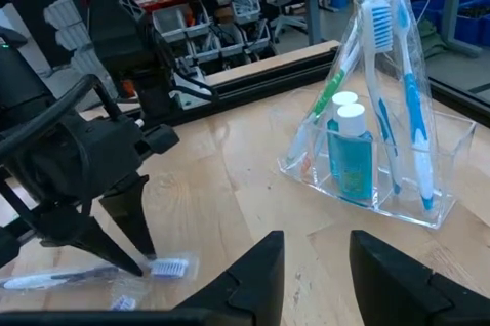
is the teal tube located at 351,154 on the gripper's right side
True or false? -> True
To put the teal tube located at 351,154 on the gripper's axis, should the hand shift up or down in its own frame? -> Down
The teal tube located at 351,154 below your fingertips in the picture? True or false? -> False
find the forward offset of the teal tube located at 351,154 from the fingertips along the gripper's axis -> 18.5 cm
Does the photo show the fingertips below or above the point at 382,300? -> Above
